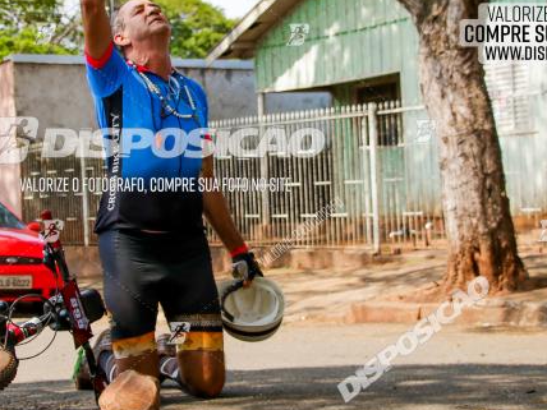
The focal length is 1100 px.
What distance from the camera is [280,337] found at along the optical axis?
33.3 ft

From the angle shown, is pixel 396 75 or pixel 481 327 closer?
pixel 481 327

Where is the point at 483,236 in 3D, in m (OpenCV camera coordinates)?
(2.06, 0.31, 11.05)

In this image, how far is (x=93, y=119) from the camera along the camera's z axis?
76.2 feet

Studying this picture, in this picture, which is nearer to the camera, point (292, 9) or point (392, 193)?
point (392, 193)

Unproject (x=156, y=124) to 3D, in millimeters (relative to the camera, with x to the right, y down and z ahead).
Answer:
(-539, -371, 5028)

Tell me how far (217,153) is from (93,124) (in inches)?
230

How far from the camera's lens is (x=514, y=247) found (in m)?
11.2

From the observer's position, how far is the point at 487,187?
11064 millimetres

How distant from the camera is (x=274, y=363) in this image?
7798 millimetres

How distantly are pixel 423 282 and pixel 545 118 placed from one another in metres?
4.94

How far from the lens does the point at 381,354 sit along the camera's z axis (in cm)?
818

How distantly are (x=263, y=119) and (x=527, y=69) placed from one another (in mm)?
4060

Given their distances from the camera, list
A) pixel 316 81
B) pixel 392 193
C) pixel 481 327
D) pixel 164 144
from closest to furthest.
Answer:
pixel 164 144 < pixel 481 327 < pixel 392 193 < pixel 316 81

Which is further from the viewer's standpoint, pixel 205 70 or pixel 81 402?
pixel 205 70

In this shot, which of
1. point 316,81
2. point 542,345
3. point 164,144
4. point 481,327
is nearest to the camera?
point 164,144

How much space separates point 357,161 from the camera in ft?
51.9

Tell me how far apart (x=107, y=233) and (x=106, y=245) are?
0.20 feet

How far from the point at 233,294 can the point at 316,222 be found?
10964mm

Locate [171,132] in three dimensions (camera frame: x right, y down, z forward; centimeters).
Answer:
(-47, -33, 502)

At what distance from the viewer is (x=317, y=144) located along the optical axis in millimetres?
16375

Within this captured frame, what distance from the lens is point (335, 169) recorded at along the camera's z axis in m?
16.0

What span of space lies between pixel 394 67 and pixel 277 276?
5671mm
